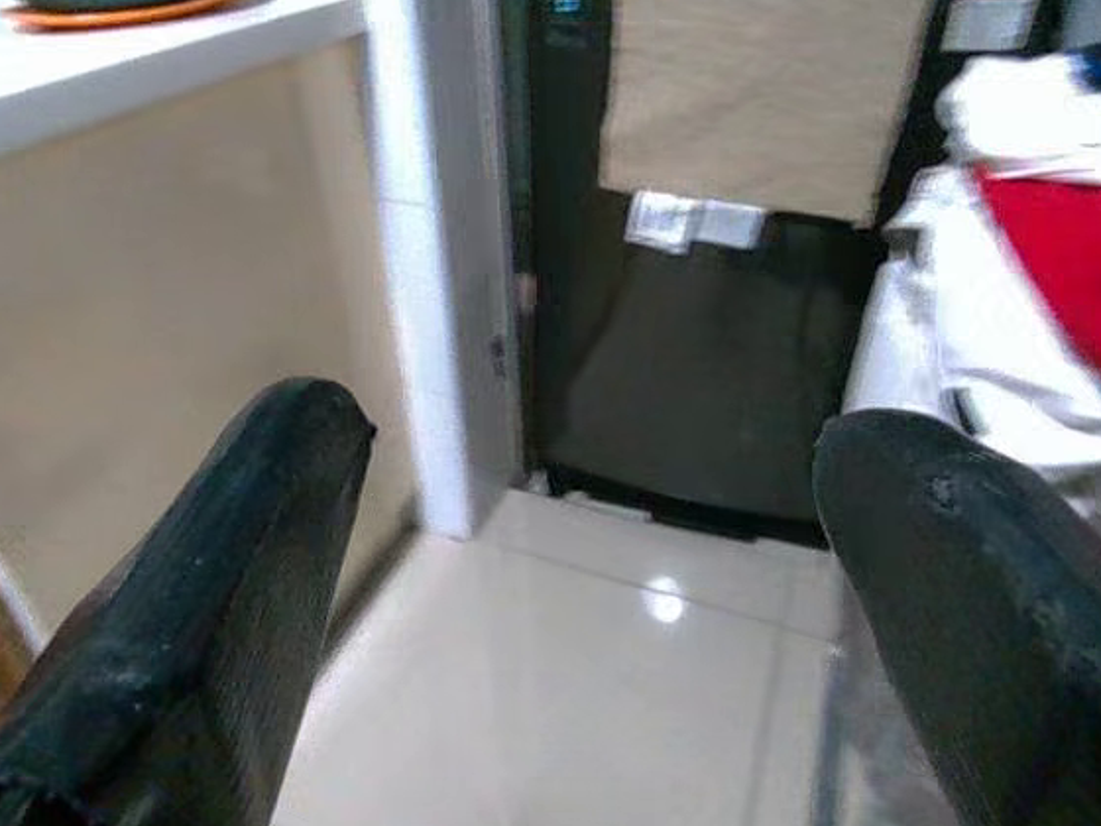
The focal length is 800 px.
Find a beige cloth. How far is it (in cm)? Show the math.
Position in the image: (767, 44)
Edges: (614, 50), (913, 76)
Size in the image = √((913 - 614)² + (76 - 50)²) = 300 px
True size ≈ 30.6 cm
Distance from the camera = focal length × true size / size in the image = 800 × 30.6 / 300 = 81.6 cm
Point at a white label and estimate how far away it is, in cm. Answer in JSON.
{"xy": [985, 24], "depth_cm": 73.5}
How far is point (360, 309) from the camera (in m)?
0.928
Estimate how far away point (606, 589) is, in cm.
107.9
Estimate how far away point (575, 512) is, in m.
1.200
